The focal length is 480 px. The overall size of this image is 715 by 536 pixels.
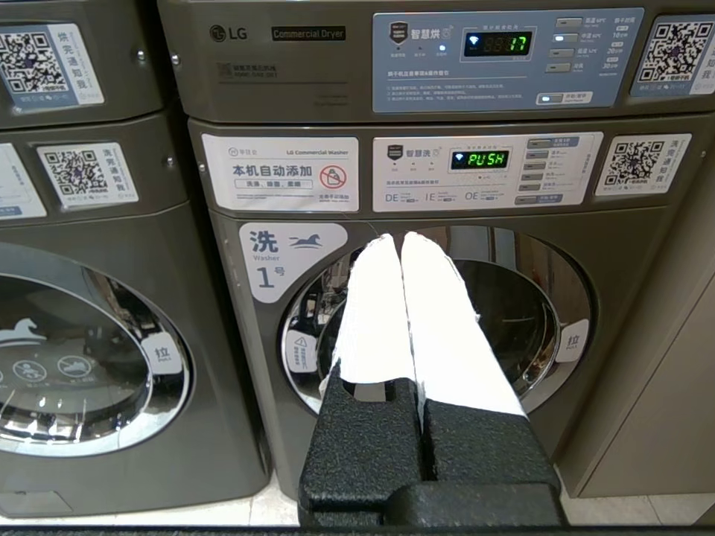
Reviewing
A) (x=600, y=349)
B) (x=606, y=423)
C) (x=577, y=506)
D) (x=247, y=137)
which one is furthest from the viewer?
(x=577, y=506)

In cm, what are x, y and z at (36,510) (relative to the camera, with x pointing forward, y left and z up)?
(113.2, 75.4, -57.0)

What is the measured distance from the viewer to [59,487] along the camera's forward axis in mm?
1069

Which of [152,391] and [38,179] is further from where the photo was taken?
[152,391]

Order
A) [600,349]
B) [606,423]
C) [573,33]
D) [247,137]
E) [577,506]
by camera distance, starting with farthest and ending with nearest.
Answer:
[577,506], [606,423], [600,349], [247,137], [573,33]

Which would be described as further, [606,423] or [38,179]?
[606,423]

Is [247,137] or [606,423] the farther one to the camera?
[606,423]

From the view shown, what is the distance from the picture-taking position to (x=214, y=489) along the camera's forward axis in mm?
1145

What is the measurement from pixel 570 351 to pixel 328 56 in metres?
0.649

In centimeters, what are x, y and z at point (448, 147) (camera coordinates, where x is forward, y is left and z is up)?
(57.5, -10.8, 14.3)

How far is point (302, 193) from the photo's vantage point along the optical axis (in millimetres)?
619

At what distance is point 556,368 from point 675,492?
69.1cm

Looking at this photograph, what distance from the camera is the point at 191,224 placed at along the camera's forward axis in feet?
2.316

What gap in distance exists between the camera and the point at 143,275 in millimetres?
726

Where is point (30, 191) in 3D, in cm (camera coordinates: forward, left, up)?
(61.4, 41.6, 9.7)

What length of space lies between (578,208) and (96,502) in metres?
1.196

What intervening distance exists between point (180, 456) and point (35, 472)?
30.5cm

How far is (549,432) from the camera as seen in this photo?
102.8 cm

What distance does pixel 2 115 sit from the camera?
0.551m

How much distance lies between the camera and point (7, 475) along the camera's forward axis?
40.41 inches

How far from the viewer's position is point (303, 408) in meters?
0.925

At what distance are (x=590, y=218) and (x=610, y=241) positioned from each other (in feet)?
0.221

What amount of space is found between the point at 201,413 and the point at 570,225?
751 millimetres
